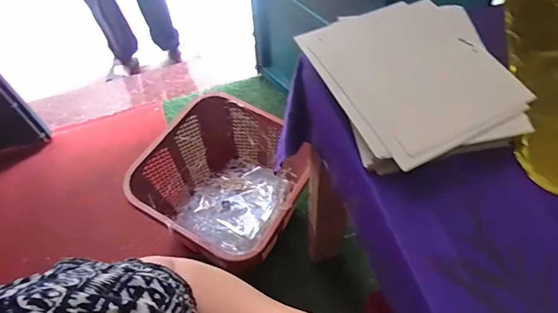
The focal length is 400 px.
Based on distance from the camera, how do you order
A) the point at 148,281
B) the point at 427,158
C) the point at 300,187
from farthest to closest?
the point at 300,187 > the point at 427,158 > the point at 148,281

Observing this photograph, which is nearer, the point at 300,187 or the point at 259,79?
the point at 300,187

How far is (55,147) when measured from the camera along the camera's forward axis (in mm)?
1426

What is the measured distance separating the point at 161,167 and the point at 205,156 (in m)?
0.200

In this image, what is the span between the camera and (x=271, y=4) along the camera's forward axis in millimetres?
1394

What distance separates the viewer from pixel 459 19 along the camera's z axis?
1.692ft

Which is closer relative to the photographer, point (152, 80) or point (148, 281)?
point (148, 281)

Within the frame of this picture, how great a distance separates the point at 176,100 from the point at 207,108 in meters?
0.598

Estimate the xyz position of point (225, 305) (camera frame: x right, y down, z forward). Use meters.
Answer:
(-0.049, 0.137, 0.370)

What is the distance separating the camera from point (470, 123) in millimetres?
438

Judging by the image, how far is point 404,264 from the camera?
39.9 cm

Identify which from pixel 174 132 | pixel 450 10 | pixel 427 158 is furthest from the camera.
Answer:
pixel 174 132

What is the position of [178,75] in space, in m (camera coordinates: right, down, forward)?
(-0.429, -0.346, 1.716)

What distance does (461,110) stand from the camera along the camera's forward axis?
447 mm

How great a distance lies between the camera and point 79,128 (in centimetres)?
149.0

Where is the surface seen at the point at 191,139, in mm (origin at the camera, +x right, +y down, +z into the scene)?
(-261, -52, 1195)

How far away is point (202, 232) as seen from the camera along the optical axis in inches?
44.82

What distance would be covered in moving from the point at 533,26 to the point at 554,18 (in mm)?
32

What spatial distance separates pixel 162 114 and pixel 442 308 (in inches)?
55.16

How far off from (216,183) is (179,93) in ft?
1.918

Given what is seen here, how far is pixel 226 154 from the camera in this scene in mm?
1363

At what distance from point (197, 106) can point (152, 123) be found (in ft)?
1.875
